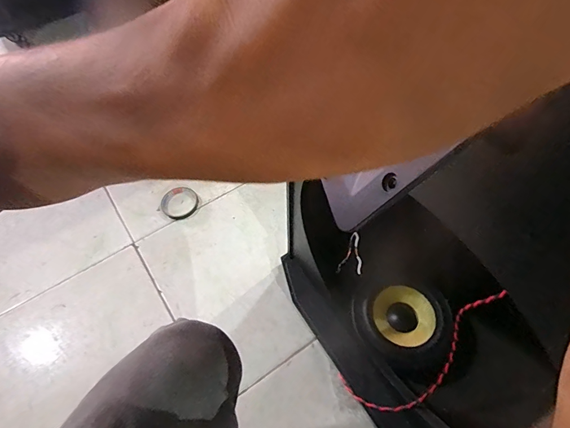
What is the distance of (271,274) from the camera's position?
0.785m

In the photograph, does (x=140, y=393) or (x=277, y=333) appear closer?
(x=140, y=393)

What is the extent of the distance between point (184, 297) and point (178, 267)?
69 mm

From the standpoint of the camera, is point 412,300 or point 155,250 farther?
point 155,250

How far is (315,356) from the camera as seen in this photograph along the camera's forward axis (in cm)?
70.1

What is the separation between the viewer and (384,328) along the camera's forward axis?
61.4 cm

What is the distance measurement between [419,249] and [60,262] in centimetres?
72.8

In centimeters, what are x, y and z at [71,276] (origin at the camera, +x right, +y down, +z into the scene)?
(-44.9, 13.1, 78.1)

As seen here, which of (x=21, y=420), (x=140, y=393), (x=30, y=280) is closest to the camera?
(x=140, y=393)

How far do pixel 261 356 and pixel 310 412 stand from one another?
130mm

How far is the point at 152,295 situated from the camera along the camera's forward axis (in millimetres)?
752

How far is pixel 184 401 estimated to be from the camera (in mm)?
317

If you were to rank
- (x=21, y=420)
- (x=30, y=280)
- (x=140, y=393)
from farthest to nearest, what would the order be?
(x=30, y=280), (x=21, y=420), (x=140, y=393)

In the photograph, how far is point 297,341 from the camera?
0.717 meters

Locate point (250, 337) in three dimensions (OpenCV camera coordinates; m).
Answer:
(-0.066, 0.239, 0.718)

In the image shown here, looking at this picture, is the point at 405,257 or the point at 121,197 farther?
the point at 121,197

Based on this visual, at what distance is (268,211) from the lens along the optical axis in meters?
0.854

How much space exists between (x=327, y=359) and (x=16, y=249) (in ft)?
2.245

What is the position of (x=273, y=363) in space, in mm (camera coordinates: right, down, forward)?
(-22, 281, 693)

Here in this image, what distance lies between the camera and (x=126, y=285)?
759 millimetres

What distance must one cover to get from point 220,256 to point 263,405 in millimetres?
309

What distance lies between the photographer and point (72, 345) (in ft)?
2.290

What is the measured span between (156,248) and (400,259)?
1.681ft
